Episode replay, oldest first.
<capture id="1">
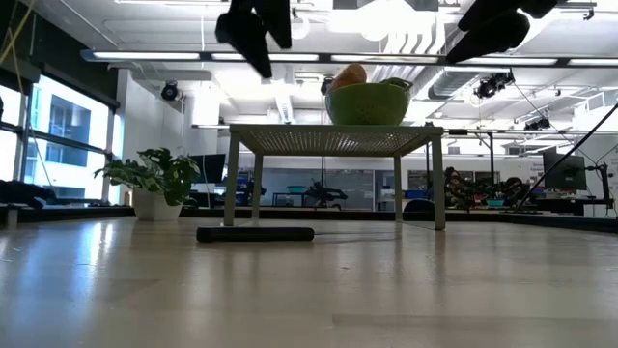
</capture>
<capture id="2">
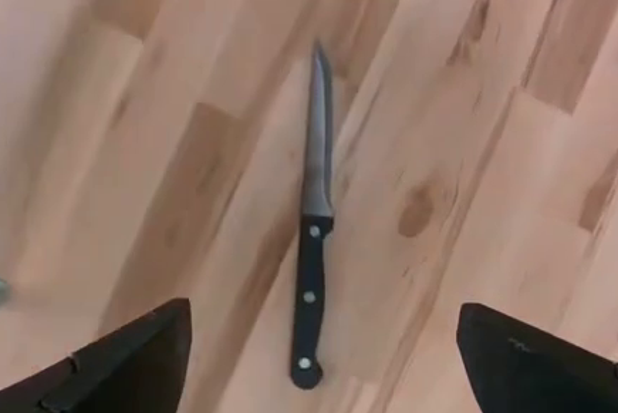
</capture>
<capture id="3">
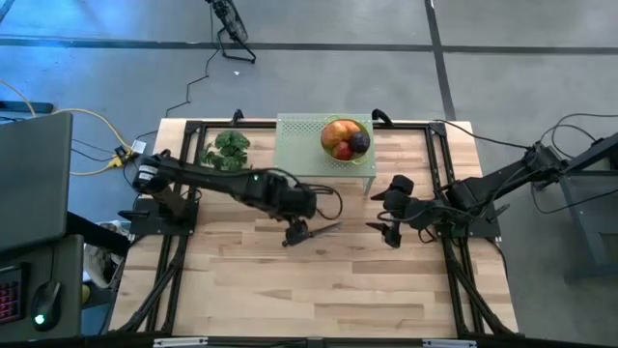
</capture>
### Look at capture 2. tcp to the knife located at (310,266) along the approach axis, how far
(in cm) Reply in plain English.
In the gripper's forward direction, the gap from the tips to the knife located at (310,266) measures 16.0 cm.

